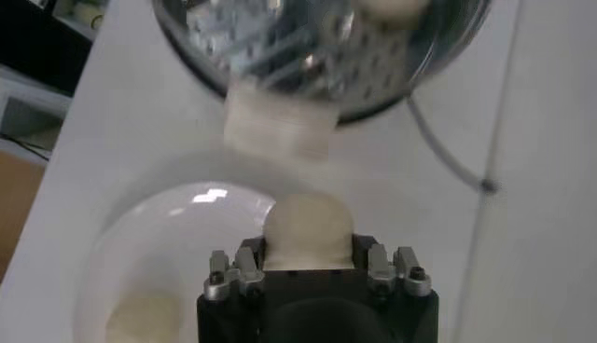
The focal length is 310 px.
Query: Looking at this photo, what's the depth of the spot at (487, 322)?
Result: 41.5 centimetres
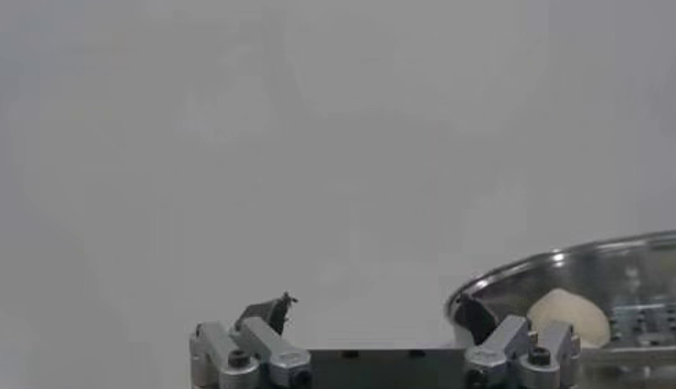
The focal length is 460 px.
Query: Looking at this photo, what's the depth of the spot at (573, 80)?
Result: 67.1 centimetres
